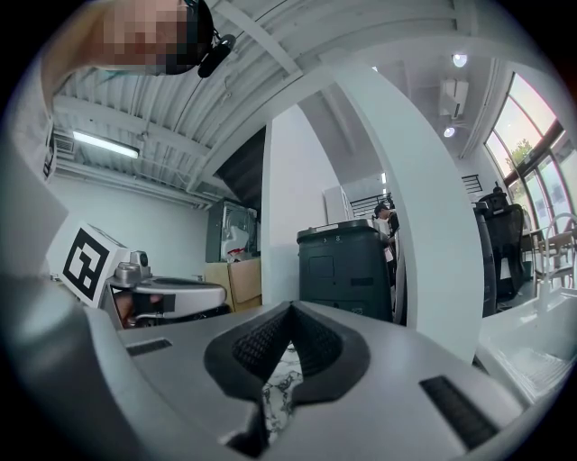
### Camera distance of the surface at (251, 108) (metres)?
1.14

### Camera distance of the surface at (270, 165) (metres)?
1.11

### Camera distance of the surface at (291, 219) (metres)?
1.22

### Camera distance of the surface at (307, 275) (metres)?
0.82

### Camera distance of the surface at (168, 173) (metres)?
2.10

